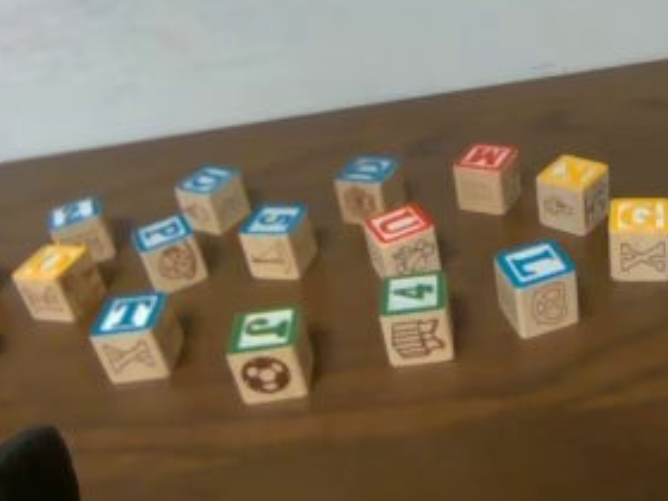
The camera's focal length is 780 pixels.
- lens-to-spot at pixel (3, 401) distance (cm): 40.6
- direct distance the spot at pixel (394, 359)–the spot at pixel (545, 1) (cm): 34.3
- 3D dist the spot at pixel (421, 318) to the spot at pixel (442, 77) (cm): 31.4
